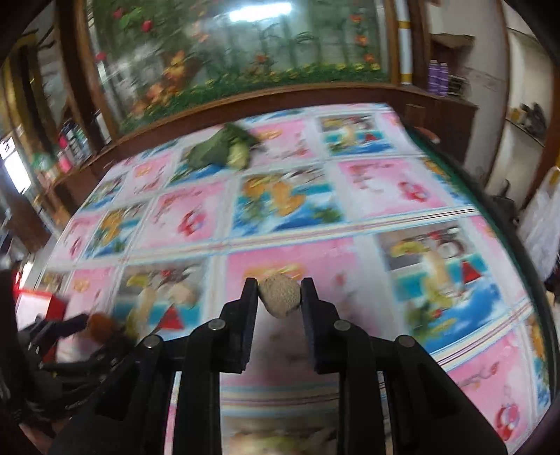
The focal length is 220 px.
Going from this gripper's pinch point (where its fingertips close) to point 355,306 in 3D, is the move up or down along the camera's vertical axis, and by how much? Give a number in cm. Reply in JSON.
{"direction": "down", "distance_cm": 2.4}

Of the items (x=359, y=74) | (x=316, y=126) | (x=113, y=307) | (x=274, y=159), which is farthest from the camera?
(x=359, y=74)

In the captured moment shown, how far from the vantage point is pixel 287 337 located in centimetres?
15.0

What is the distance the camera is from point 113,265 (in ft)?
0.759

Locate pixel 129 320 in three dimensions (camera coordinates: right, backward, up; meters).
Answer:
(-0.155, -0.173, -0.094)

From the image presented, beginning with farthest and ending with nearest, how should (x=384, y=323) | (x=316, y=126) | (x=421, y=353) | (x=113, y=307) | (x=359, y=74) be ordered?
(x=359, y=74) → (x=316, y=126) → (x=113, y=307) → (x=384, y=323) → (x=421, y=353)

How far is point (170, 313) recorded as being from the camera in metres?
0.176

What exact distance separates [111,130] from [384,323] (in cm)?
165.0

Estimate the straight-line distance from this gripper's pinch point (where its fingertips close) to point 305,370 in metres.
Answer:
0.066

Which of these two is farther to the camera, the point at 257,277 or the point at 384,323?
the point at 257,277

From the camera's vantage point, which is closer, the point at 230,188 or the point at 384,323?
the point at 384,323

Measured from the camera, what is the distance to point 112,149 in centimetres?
105.3

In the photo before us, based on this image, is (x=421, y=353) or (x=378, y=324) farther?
(x=378, y=324)

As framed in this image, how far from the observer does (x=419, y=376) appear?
0.045 meters

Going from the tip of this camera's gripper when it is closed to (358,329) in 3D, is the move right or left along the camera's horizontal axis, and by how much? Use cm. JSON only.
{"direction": "right", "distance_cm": 3.0}

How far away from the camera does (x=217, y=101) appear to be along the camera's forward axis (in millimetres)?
998

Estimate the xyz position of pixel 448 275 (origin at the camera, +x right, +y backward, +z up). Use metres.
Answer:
(0.163, -0.153, -0.042)

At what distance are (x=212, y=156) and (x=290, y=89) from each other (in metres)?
0.873

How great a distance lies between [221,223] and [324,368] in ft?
0.701

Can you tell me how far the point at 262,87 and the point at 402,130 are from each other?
3.022 ft

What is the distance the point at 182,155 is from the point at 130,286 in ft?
1.009

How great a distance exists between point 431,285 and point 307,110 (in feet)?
1.322

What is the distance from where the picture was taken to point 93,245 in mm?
272

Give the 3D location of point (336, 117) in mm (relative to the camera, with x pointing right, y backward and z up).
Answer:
(120, -382, 230)

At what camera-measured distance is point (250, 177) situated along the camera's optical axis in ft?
1.036

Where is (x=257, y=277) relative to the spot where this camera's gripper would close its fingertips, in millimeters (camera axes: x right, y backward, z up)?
(-19, -62, -6)

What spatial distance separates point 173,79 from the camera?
2.918 feet
